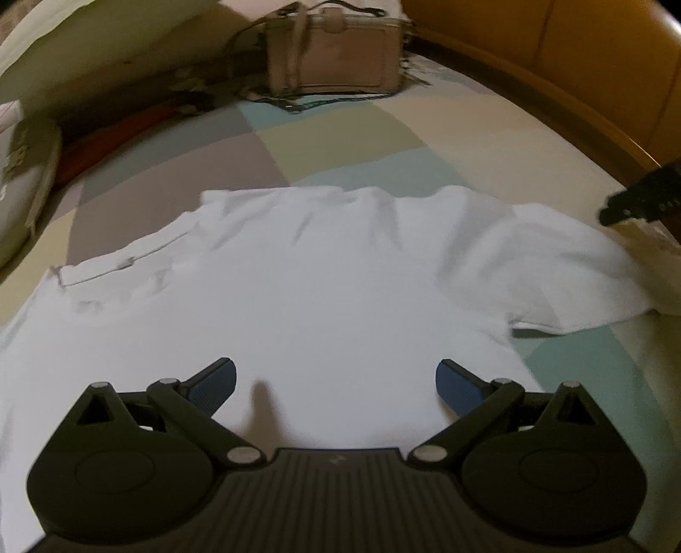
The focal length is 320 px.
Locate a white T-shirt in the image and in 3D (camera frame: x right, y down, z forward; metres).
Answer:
(319, 272), at (-0.013, -0.010, 0.219)

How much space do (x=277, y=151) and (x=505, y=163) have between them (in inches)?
10.42

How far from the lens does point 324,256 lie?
22.7 cm

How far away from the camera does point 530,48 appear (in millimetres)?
386

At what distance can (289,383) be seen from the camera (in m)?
0.175

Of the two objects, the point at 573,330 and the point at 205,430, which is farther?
the point at 573,330

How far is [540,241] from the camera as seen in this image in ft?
0.815

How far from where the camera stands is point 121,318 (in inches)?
7.56

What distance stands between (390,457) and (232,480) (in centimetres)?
3.3

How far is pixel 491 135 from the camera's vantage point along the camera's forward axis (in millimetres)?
364

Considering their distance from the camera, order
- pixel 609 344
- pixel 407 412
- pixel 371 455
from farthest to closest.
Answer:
pixel 609 344 > pixel 407 412 > pixel 371 455

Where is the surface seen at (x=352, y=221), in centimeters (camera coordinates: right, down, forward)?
(1.0, -5.1, 24.7)

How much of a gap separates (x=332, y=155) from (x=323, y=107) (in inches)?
5.07

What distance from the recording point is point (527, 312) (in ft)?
0.659

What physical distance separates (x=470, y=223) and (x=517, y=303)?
0.086 meters

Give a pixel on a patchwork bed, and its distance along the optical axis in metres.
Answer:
(488,140), 0.354 metres

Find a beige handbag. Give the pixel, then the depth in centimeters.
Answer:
(336,52), 36.9 centimeters

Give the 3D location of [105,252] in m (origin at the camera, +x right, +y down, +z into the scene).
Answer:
(-0.213, -0.031, 0.231)

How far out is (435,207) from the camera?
267 millimetres

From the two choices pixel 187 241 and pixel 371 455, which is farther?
pixel 187 241
